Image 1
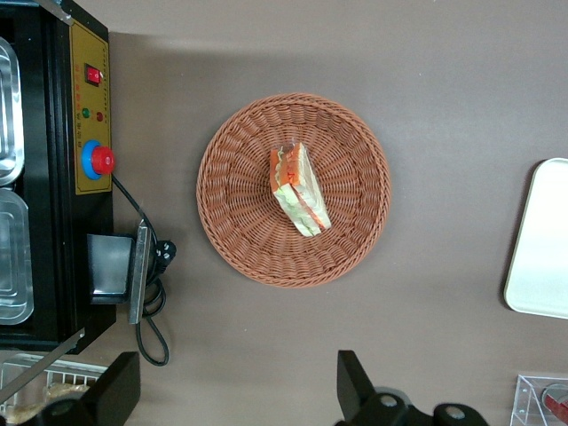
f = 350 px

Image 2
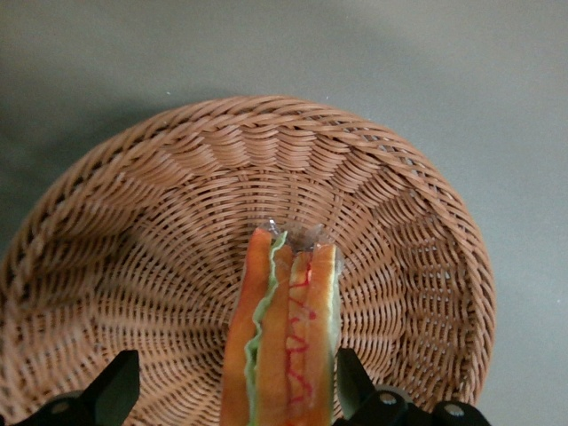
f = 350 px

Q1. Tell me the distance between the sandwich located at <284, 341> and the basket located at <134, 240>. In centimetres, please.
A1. 11.7 cm

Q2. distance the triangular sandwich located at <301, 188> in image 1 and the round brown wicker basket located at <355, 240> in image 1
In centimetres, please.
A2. 15.3 cm

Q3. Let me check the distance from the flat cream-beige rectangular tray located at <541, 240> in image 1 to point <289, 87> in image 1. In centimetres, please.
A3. 49.2 cm

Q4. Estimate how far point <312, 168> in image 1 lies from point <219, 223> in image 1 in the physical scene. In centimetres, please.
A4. 17.0 cm

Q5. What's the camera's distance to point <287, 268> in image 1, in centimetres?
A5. 55.8 cm

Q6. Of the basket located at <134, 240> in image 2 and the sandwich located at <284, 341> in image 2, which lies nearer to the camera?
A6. the sandwich

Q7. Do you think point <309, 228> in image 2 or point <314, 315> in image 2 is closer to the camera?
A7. point <314, 315> in image 2

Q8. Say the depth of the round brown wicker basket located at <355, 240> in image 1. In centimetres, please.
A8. 54.5 cm

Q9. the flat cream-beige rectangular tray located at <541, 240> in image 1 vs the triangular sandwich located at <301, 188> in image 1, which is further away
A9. the flat cream-beige rectangular tray

